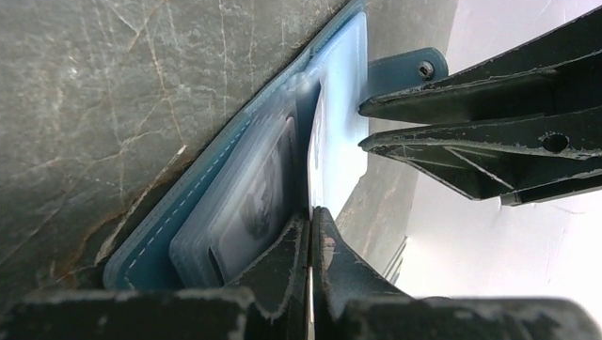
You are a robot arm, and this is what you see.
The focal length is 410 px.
What is the depth value of the spot at pixel (23, 102)?
Answer:
~63 millimetres
What's the depth to the spot at pixel (547, 38)?
Answer:
~173 millimetres
For this image, determine the depth of the spot at pixel (139, 164).
Answer:
~88 millimetres
How far is the spot at pixel (548, 68) from where the picture was taken?
Answer:
~172 millimetres
